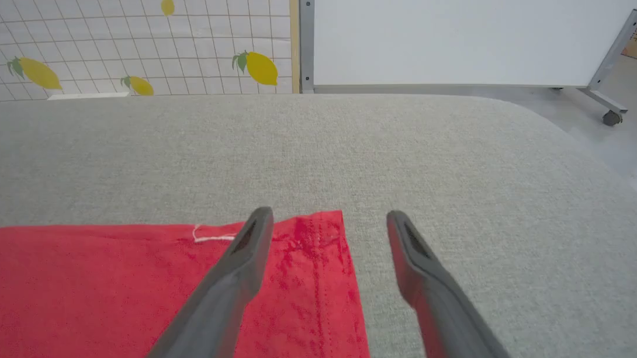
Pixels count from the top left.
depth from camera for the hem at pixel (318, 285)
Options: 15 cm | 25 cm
15 cm
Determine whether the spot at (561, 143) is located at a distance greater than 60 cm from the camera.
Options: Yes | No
No
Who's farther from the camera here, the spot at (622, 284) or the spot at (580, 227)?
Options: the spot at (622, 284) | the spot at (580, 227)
the spot at (580, 227)
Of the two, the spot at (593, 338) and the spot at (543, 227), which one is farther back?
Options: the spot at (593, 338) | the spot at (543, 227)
the spot at (543, 227)
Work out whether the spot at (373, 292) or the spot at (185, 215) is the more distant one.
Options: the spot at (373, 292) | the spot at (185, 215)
the spot at (185, 215)
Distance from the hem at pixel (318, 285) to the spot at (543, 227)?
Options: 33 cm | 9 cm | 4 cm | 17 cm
17 cm
